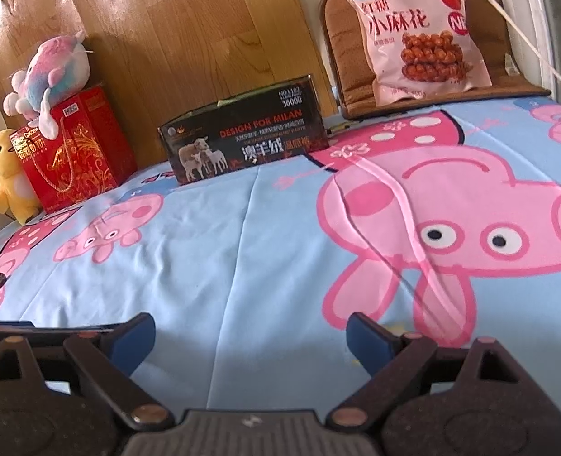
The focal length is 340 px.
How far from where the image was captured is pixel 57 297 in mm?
255

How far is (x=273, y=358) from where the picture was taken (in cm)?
15.3

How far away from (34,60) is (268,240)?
54.9 centimetres

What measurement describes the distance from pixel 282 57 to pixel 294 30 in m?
0.053

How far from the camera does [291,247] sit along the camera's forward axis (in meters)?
0.224

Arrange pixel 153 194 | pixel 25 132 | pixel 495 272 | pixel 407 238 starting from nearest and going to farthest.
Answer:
1. pixel 495 272
2. pixel 407 238
3. pixel 153 194
4. pixel 25 132

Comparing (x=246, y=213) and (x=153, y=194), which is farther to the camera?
(x=153, y=194)

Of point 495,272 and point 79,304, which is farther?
point 79,304

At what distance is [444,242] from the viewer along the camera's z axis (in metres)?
0.182

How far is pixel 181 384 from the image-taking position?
0.150 metres

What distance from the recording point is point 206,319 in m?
0.188

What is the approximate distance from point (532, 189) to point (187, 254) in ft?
0.872

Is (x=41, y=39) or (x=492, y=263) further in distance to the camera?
(x=41, y=39)

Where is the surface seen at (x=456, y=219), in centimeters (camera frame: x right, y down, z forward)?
(11.3, -0.6, 19.4)

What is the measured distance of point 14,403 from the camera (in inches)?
1.74

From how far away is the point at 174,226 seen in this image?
0.999 feet

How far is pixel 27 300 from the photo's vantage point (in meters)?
0.269

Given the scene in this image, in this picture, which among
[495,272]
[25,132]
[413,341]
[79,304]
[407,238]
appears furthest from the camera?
[25,132]

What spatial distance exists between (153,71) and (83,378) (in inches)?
23.80

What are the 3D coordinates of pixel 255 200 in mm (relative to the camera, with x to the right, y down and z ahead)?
(-22, -25, 298)

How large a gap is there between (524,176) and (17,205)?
81.1 centimetres

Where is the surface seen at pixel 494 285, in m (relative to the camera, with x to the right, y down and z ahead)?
(0.110, 0.028, 0.146)

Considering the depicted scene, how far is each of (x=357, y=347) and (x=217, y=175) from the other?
31.6 cm
